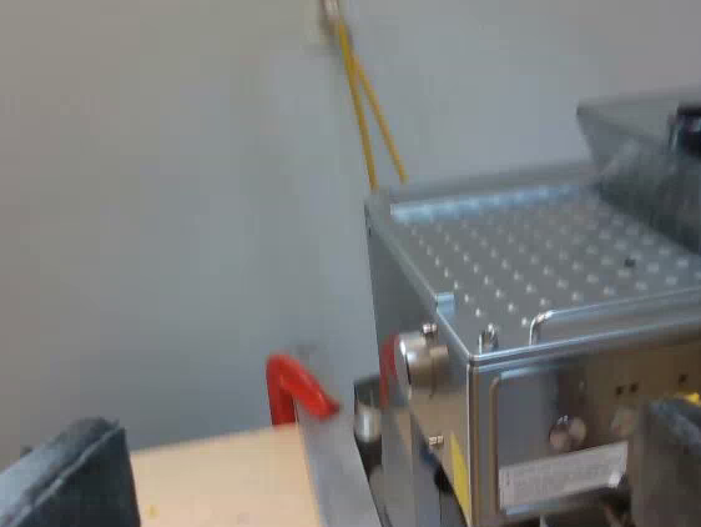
### How much distance separates the camera from the espresso machine at pixel (546, 350)?
The camera is 13.8 inches from the espresso machine at pixel (546, 350).

### does the spot at pixel (684, 362) exceed 30 inches in distance from the camera
(yes/no)
No.

### Am I right that the spot at pixel (488, 362) is closer to the camera than the spot at pixel (437, 416), or not? (yes/no)
Yes.

### How far off is the spot at pixel (246, 199) from whoever took this picture?
The camera is 32.7 inches from the spot at pixel (246, 199).

### which is deeper the spot at pixel (636, 279) or the spot at pixel (374, 151)
The spot at pixel (374, 151) is deeper.

### I want to know how far the spot at pixel (488, 362) is from the spot at pixel (374, 151).
Roughly 20.3 inches.

### If you measured straight from the espresso machine at pixel (546, 350) to the spot at pixel (246, 199) with a ruler, what would you get?
21.0 inches or so.

